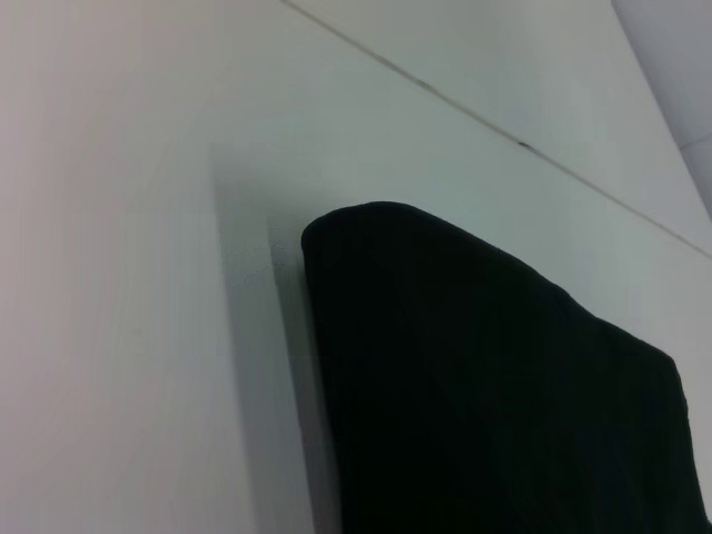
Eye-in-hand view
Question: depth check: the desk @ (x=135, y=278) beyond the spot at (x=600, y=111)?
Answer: no

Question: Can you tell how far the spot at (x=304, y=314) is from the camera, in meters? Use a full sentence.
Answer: The spot at (x=304, y=314) has a depth from the camera of 0.228 meters.

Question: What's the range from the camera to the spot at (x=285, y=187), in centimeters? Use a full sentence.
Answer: Seen from the camera, the spot at (x=285, y=187) lies at a depth of 25.0 centimeters.

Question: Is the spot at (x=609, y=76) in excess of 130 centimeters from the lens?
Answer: no

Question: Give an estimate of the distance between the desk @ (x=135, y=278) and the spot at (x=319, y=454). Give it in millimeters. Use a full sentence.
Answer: Measured in 3D, the distance from the desk @ (x=135, y=278) to the spot at (x=319, y=454) is 76 millimeters.

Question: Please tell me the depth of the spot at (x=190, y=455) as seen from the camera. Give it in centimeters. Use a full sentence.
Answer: The camera is separated from the spot at (x=190, y=455) by 17.5 centimeters.

